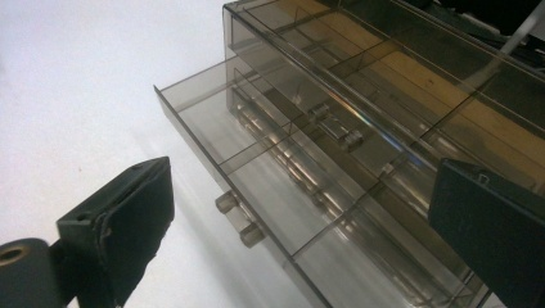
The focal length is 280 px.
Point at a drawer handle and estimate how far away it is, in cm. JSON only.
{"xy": [229, 207], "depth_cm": 16.5}
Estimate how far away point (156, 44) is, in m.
0.33
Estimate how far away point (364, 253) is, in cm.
20.5
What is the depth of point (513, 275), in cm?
6.3
